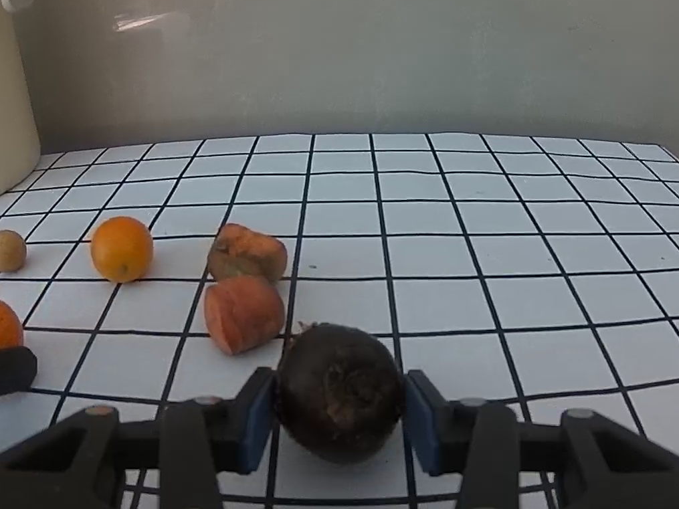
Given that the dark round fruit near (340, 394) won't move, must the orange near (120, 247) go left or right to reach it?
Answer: right
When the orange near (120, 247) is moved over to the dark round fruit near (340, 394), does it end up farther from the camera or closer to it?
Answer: closer
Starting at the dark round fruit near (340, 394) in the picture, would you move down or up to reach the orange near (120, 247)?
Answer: up
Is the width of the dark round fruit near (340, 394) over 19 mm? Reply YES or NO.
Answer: YES
